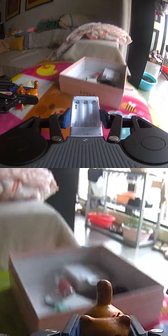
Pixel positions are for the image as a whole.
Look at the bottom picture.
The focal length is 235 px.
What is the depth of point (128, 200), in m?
2.40
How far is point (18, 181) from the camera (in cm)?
51.7
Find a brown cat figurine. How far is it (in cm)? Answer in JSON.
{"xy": [104, 333], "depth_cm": 11.9}
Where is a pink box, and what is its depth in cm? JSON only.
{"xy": [26, 295], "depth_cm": 29.0}
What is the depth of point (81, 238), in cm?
251.5
